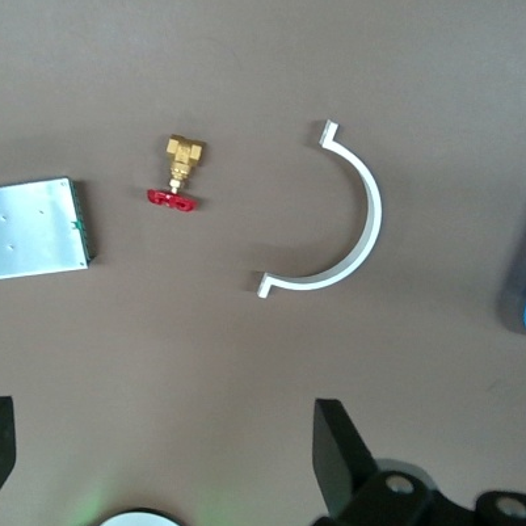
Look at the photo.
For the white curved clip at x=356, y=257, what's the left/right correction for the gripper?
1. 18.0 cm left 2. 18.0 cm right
2
